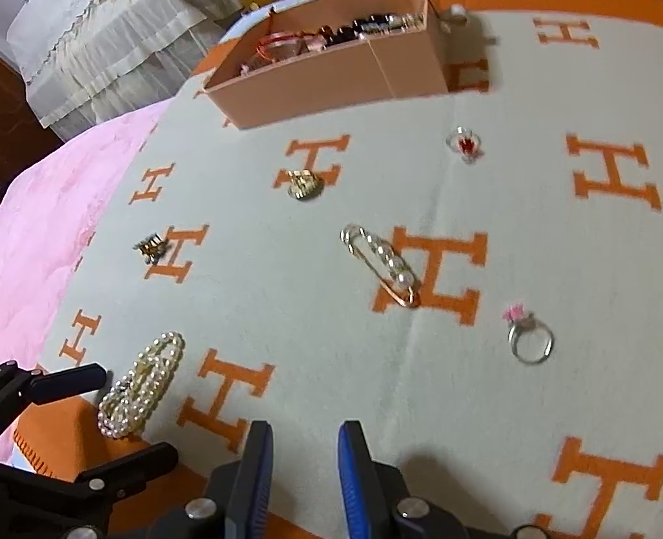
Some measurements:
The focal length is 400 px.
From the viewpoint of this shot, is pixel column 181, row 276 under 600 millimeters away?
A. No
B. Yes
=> B
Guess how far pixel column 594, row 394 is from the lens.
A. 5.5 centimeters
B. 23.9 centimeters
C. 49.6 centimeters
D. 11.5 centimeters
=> D
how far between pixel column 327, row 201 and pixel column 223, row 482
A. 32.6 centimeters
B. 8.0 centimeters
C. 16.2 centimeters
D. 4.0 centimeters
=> C
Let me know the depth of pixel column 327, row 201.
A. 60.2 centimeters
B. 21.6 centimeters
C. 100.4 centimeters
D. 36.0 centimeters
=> B
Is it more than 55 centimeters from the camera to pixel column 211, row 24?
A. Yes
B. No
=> A
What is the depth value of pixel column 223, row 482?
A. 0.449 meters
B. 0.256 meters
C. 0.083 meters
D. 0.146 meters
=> C
